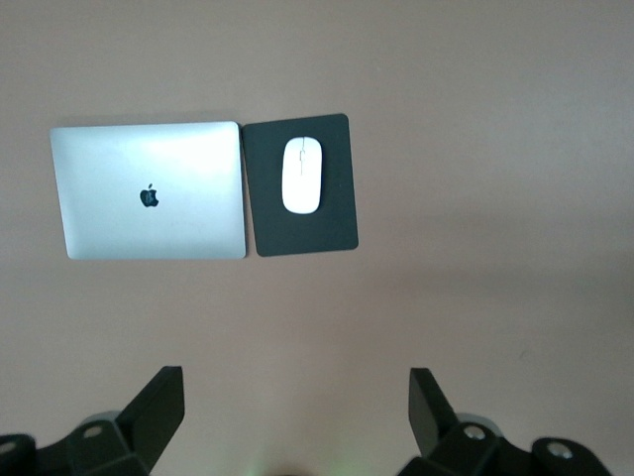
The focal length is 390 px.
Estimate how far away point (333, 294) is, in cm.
62.7
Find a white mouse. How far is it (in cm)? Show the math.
Pixel: (302, 153)
Edges: (300, 213), (303, 137)
Size in pixels = sqrt((303 - 300)^2 + (213 - 137)^2) = 76 px
Physical size: about 11.5 cm
Distance from the camera = focal length * physical size / size in pixels = 390 * 11.5 / 76 = 59.0 cm
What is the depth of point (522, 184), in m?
0.578
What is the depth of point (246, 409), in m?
0.675
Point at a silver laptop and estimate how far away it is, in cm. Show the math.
Pixel: (151, 192)
Edges: (58, 196), (241, 189)
Size in pixels = sqrt((241 - 58)^2 + (196 - 189)^2) = 183 px
Physical size: about 30.5 cm
Distance from the camera = focal length * physical size / size in pixels = 390 * 30.5 / 183 = 65.0 cm
